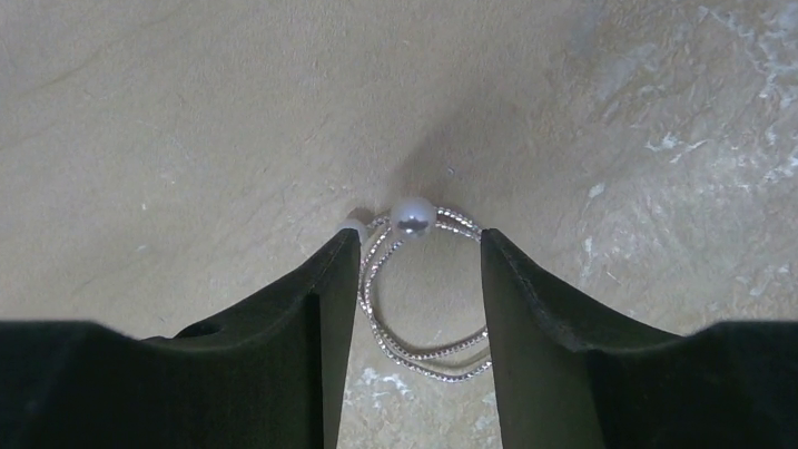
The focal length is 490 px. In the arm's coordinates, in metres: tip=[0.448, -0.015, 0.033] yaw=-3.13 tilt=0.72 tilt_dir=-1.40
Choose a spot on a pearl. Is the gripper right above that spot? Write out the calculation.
Pearl: pixel (412, 216)
Spot straight below the gripper: (427, 221)
Error right in the picture ≈ -0.006 m
Error up in the picture ≈ 0.002 m
Picture right, in the arm's axes = (cos(yaw), sin(yaw)) = (cos(-3.13), sin(-3.13)) = (-1.000, -0.012)
Picture up, in the arm's axes = (-sin(yaw), cos(yaw)) = (0.012, -1.000)
Move = error right × picture right + error up × picture up = -0.006 × (-1.000, -0.012) + 0.002 × (0.012, -1.000) = (0.006, -0.002) m
Goal = tip + move = (0.448, -0.015) + (0.006, -0.002) = (0.454, -0.017) m
Distance to move = √(0.006² + (-0.002)²) = 0.006 m
Lined up (within 0.02 m)? 0.006 < 0.02, so yes
